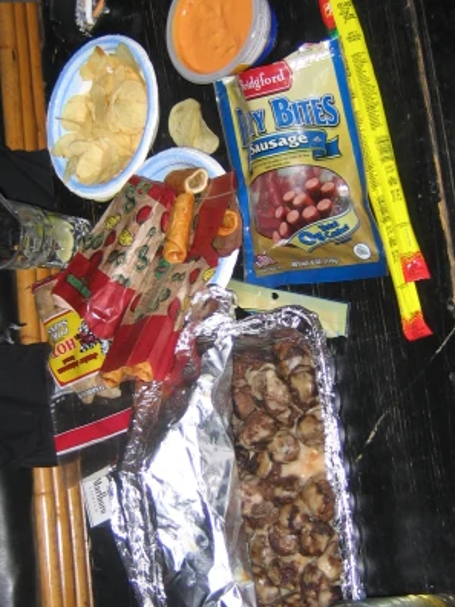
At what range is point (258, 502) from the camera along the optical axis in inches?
47.4

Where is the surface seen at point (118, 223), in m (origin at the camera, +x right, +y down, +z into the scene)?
(-0.18, -0.14, 1.31)

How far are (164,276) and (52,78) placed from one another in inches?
25.6

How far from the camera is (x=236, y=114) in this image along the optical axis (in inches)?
49.7

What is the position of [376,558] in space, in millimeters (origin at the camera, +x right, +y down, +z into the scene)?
(223, 384, 1148)

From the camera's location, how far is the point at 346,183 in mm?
1138

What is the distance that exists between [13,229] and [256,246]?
469 millimetres

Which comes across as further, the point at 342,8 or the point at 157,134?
the point at 157,134

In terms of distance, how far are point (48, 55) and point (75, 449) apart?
2.81 feet

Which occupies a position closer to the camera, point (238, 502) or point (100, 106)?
point (238, 502)

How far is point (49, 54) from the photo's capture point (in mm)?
1692

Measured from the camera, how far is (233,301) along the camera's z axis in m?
1.27

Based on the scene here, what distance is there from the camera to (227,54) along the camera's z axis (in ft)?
4.09

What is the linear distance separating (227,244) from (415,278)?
12.5 inches

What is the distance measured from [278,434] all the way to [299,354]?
0.13 m

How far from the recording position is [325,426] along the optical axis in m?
1.16

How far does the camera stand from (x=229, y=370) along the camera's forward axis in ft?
4.15

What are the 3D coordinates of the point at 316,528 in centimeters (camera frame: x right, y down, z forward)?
(13, 34, 115)

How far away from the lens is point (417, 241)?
3.65ft

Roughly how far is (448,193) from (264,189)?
278mm
